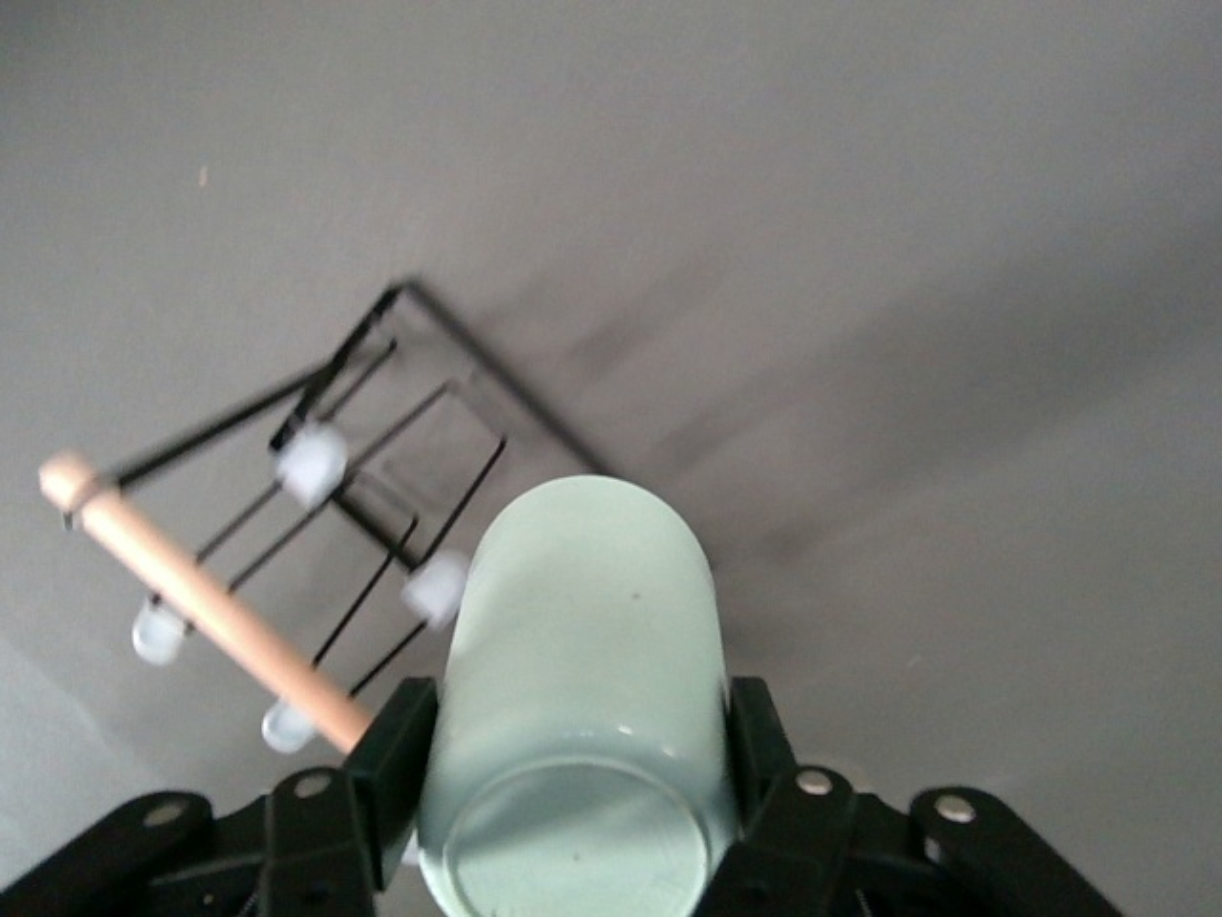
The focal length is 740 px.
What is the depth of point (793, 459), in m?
0.386
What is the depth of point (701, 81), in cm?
32.6
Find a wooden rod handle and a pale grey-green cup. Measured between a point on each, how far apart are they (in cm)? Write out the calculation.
Wooden rod handle: pixel (69, 482), depth ~ 24.1 cm
Pale grey-green cup: pixel (579, 797), depth ~ 12.0 cm
Offset in the image plane ~ 18.1 cm
Depth offset = 24.1 - 12.0 = 12.1 cm
Distance = sqrt(offset in the image plane**2 + depth offset**2) = sqrt(18.1**2 + 12.1**2) = 21.8 cm
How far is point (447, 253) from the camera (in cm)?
37.1
